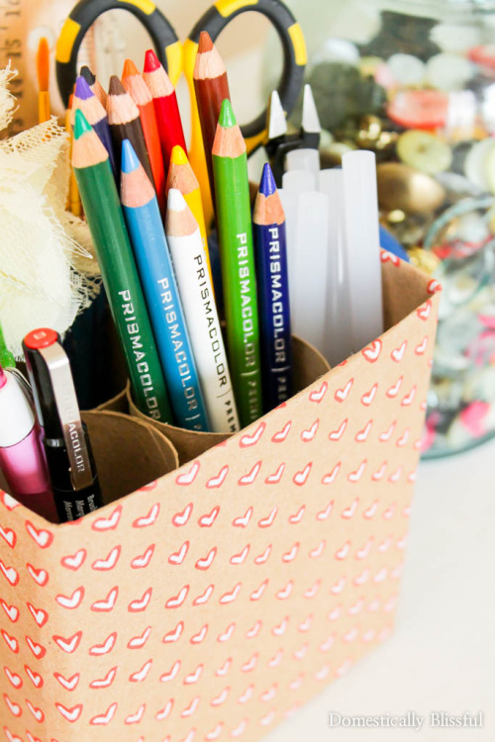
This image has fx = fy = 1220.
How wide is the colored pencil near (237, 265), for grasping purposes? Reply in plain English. Approximately 0.7 cm.
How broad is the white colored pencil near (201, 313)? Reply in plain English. Close to 0.7 cm.
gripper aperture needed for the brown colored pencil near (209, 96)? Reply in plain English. Around 0.7 cm, I'd say.
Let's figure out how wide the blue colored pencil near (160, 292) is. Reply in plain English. About 0.8 cm.
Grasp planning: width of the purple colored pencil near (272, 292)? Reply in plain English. I'd estimate 0.7 cm.
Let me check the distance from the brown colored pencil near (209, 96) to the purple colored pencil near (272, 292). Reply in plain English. I get 5.1 cm.
